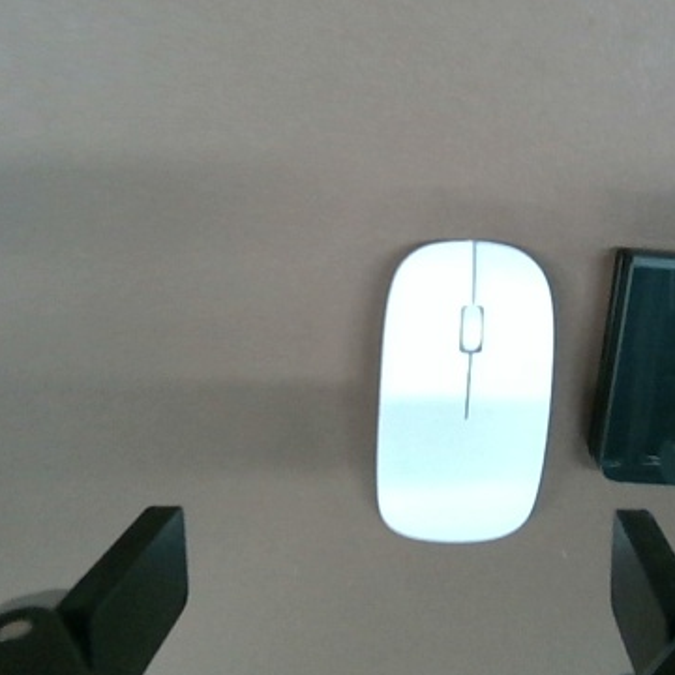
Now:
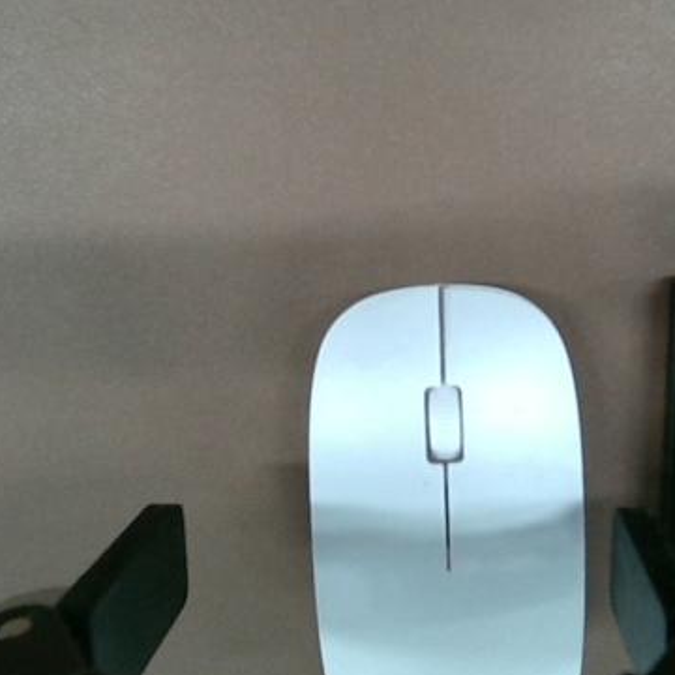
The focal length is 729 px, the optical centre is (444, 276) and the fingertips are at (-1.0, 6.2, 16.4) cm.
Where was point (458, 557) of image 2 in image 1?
[472, 412]
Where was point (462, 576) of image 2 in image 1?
[473, 424]
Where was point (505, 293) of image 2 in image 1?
[514, 250]
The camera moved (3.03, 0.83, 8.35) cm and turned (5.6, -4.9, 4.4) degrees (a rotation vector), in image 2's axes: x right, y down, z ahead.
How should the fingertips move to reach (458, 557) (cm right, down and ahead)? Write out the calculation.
Match in image 1: (472, 412)
Lens distortion: small
Without the rotation = (472, 412) rotated by (-5.6, 4.9, -4.4) degrees = (550, 484)
Disparity in x = 550 - 458 = 92 px
Pixels from centre = 550 - 444 = 106 px
Depth = (focal length × move right - pixels from centre × move ahead) / disparity = (729 × 3.03 - 106 × 8.35) / 92 = (2208.87 - 885.1) / 92 = 1323.77 / 92 = 14.4 cm
Right of the camera = (x - centre x) × depth / focal length = (458 - 444) × 14.4 / 729 = 0.3 cm
Down from the camera = (y - centre y) × depth / focal length = (557 - 276) × 14.4 / 729 = 5.6 cm
From the fingertips = (right, down, depth) - fingertips = (0.3, 5.6, 14.4) - (-1.0, 6.2, 16.4) = (1.3, -0.6, -2.0) cm
Is that point where the fingertips would close? yes
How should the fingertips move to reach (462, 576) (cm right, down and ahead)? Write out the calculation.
Match in image 1: (473, 424)
Lens distortion: small
Without the rotation = (473, 424) rotated by (-5.6, 4.9, -4.4) degrees = (552, 496)
Disparity in x = 552 - 462 = 90 px
Pixels from centre = 552 - 444 = 108 px
Depth = (focal length × move right - pixels from centre × move ahead) / disparity = (729 × 3.03 - 108 × 8.35) / 90 = (2208.87 - 901.8) / 90 = 1307.07 / 90 = 14.5 cm
Right of the camera = (x - centre x) × depth / focal length = (462 - 444) × 14.5 / 729 = 0.4 cm
Down from the camera = (y - centre y) × depth / focal length = (576 - 276) × 14.5 / 729 = 6.0 cm
From the fingertips = (right, down, depth) - fingertips = (0.4, 6.0, 14.5) - (-1.0, 6.2, 16.4) = (1.4, -0.2, -1.9) cm
Is that point where the fingertips would close? yes
